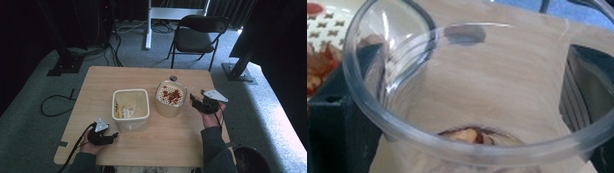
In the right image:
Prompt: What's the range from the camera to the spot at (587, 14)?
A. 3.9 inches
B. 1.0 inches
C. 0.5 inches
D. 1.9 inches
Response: A

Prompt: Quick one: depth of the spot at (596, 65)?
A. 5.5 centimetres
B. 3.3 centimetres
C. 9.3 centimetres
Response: C

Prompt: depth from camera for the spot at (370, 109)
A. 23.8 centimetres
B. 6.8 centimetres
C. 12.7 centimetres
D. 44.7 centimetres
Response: B

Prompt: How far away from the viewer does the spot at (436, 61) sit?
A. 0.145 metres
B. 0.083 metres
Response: A

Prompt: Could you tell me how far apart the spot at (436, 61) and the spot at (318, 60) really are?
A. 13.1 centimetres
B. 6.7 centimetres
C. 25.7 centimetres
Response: B

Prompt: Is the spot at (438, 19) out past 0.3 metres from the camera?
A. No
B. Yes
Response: A

